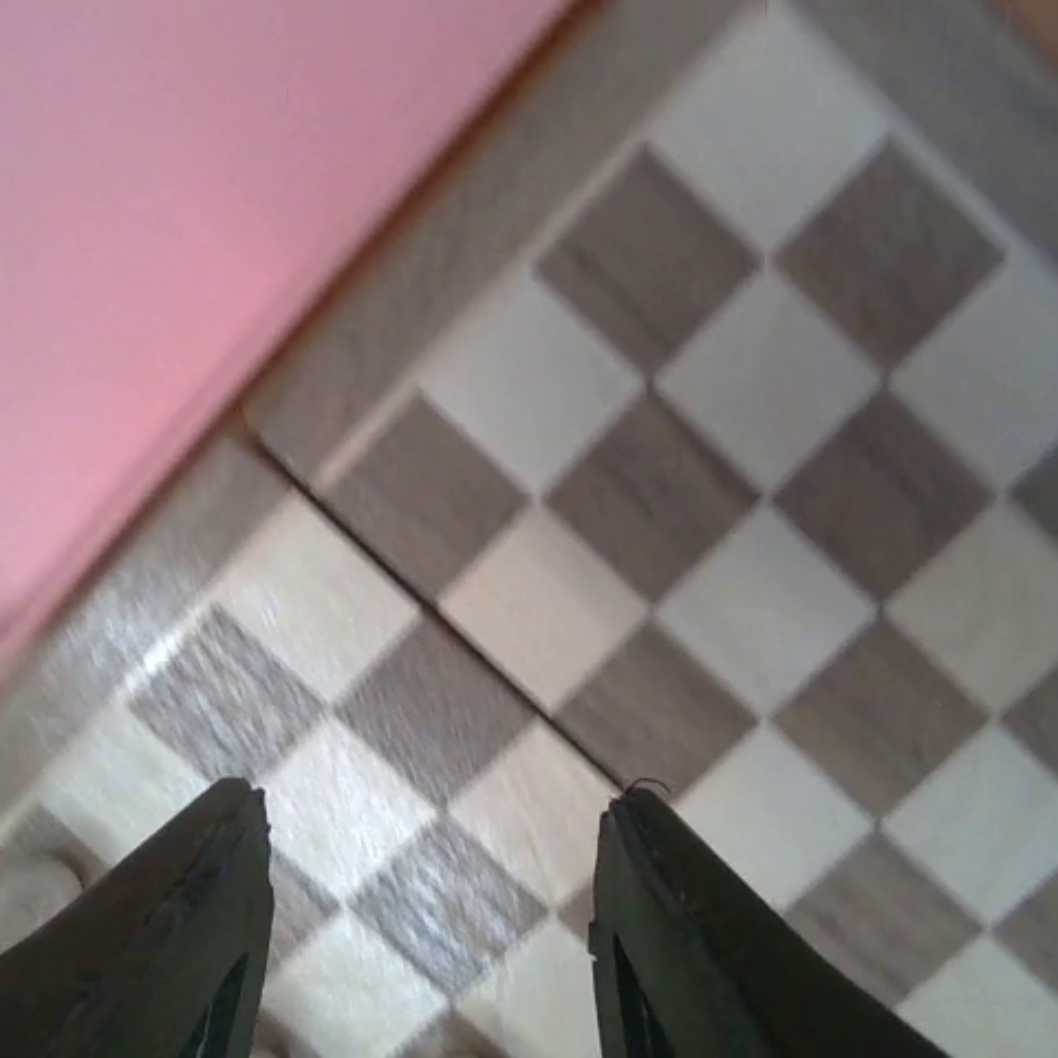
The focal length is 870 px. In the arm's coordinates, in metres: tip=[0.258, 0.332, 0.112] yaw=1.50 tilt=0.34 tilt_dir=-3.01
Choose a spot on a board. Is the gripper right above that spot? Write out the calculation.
Board: at (761, 508)
Where the gripper would land: (470, 659)
Gap right in the picture: about 0.054 m
Gap up in the picture: about 0.030 m
Picture right, in the arm's axes = (cos(yaw), sin(yaw)) = (cos(1.50), sin(1.50)) = (0.071, 0.997)
Picture up, in the arm's axes = (-sin(yaw), cos(yaw)) = (-0.997, 0.071)
Move = gap right * picture right + gap up * picture up = 0.054 * (0.071, 0.997) + 0.030 * (-0.997, 0.071) = (-0.026, 0.056) m
Goal = tip + move = (0.258, 0.332) + (-0.026, 0.056) = (0.232, 0.388) m
Distance to move = sqrt((-0.026)^2 + 0.056^2) = 0.062 m
Lined up (within 0.02 m)? 0.062 >= 0.02, so no
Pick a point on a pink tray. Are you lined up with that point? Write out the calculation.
Pink tray: at (56, 265)
Where the gripper would land: (470, 659)
Gap right in the picture: about -0.093 m
Gap up in the picture: about 0.080 m
Picture right, in the arm's axes = (cos(yaw), sin(yaw)) = (cos(1.50), sin(1.50)) = (0.071, 0.997)
Picture up, in the arm's axes = (-sin(yaw), cos(yaw)) = (-0.997, 0.071)
Move = gap right * picture right + gap up * picture up = -0.093 * (0.071, 0.997) + 0.080 * (-0.997, 0.071) = (-0.086, -0.087) m
Goal = tip + move = (0.258, 0.332) + (-0.086, -0.087) = (0.172, 0.245) m
Distance to move = sqrt((-0.086)^2 + (-0.087)^2) = 0.122 m
Lined up (within 0.02 m)? 0.122 >= 0.02, so no
